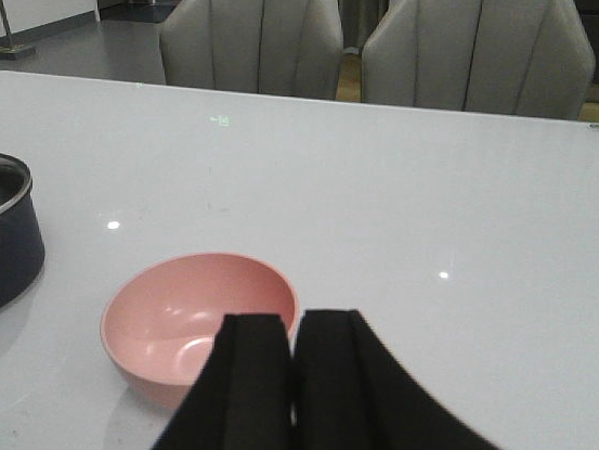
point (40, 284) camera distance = 480 millimetres
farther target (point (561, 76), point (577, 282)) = point (561, 76)
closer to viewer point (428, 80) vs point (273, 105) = point (273, 105)
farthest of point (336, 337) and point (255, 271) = point (255, 271)
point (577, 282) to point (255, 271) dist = 293 millimetres
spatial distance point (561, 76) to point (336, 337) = 1165 millimetres
